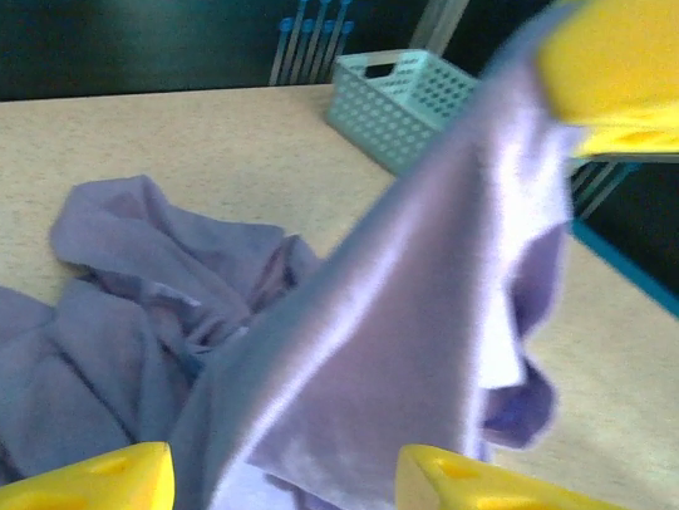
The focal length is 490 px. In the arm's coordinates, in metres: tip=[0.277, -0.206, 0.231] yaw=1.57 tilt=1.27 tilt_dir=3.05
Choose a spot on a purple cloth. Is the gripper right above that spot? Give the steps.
Purple cloth: at (286, 371)
Where the gripper would land: below the picture
Gap right in the picture ≈ 0.001 m
Gap up in the picture ≈ 0.023 m
Picture right, in the arm's axes = (cos(yaw), sin(yaw)) = (cos(1.57), sin(1.57)) = (0.001, 1.000)
Picture up, in the arm's axes = (-sin(yaw), cos(yaw)) = (-1.000, 0.001)
Move = gap right × picture right + gap up × picture up = 0.001 × (0.001, 1.000) + 0.023 × (-1.000, 0.001) = (-0.023, 0.001) m
Goal = tip + move = (0.277, -0.206) + (-0.023, 0.001) = (0.254, -0.205) m
Distance to move = √((-0.023)² + 0.001²) = 0.023 m
Lined up (within 0.02 m)? 0.023 ≥ 0.02, so no
